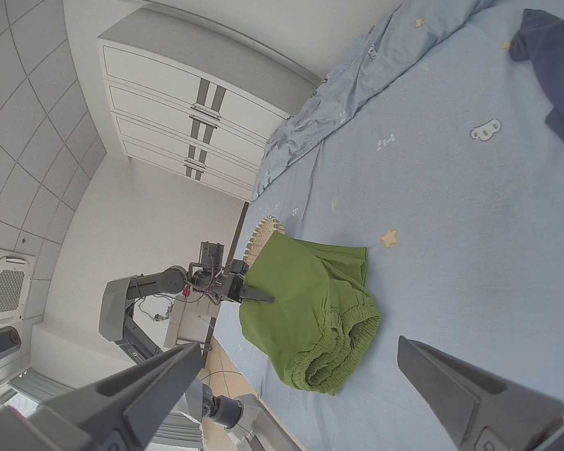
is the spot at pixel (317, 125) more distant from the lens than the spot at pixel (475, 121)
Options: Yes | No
Yes
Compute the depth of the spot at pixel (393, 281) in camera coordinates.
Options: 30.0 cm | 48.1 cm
30.0 cm
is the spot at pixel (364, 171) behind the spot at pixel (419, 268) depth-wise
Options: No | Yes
Yes
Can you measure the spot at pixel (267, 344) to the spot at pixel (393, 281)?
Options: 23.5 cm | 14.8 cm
23.5 cm
